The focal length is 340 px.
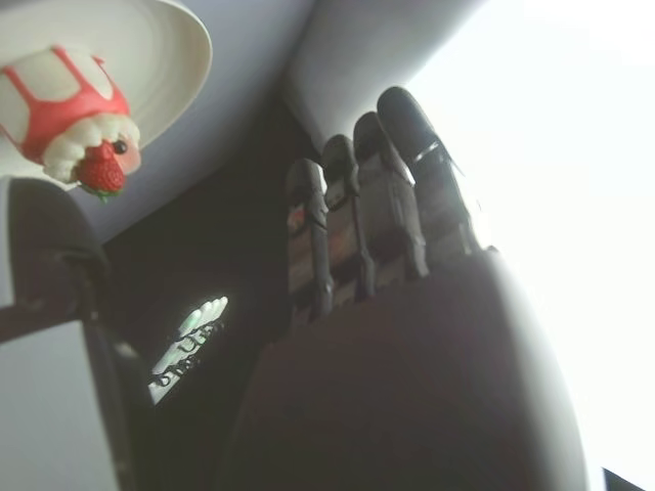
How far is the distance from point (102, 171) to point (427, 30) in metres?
0.265

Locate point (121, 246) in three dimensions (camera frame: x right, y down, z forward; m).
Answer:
(-0.507, -0.034, 0.744)

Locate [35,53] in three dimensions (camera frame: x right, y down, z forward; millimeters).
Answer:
(-164, -108, 169)

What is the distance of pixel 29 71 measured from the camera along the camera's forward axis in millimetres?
168

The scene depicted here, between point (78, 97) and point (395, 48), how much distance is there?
0.257 m

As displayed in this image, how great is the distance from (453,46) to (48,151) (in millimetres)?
289

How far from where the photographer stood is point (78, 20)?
17.2 cm

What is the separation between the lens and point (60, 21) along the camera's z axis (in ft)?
0.543

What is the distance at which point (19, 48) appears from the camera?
0.533 ft

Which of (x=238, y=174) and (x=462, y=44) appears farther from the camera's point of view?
(x=238, y=174)

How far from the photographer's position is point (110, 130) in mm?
192

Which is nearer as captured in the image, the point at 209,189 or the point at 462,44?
the point at 462,44

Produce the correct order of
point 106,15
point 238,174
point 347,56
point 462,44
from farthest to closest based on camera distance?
1. point 238,174
2. point 347,56
3. point 462,44
4. point 106,15

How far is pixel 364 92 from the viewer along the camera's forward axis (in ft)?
1.252

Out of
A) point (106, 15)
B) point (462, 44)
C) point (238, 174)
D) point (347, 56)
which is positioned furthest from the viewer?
point (238, 174)

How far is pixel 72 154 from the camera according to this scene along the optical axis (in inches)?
7.34

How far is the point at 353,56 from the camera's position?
36.0 cm

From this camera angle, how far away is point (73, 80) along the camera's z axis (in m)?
0.178

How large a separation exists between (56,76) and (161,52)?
82mm

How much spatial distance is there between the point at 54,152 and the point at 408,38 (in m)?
0.278

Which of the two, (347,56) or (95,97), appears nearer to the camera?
(95,97)

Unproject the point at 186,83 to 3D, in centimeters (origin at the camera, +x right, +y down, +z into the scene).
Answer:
(-13.1, -14.2, 26.8)

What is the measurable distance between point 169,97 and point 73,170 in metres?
0.116
